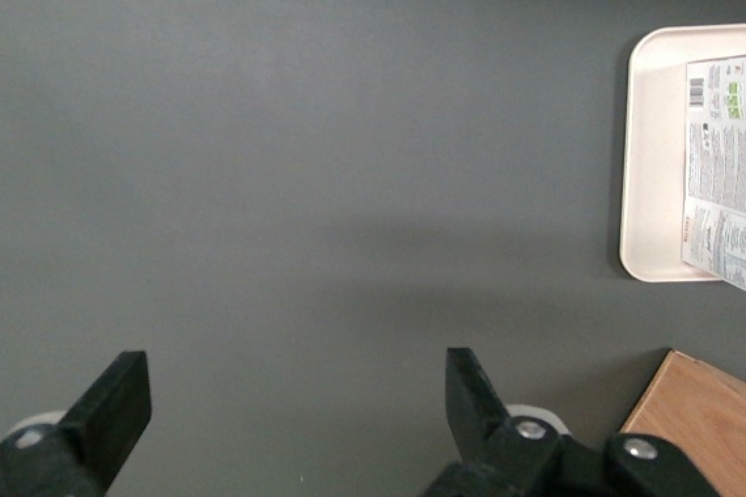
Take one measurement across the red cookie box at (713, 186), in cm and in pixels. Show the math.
Physical span ≈ 21.4 cm
Endpoints: (713, 60), (713, 275)
Span in the image = 275 - 60 = 215 px
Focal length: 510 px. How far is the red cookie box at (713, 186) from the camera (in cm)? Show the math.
Distance from the camera = focal length · physical span / span in the image = 510 · 21.4 / 215 = 50.8 cm
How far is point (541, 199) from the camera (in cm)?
54.8
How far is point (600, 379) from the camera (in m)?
0.580
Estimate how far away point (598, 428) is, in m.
0.590
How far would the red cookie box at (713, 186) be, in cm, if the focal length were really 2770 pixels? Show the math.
Distance from the camera = focal length · physical span / span in the image = 2770 · 21.4 / 215 = 275.7 cm
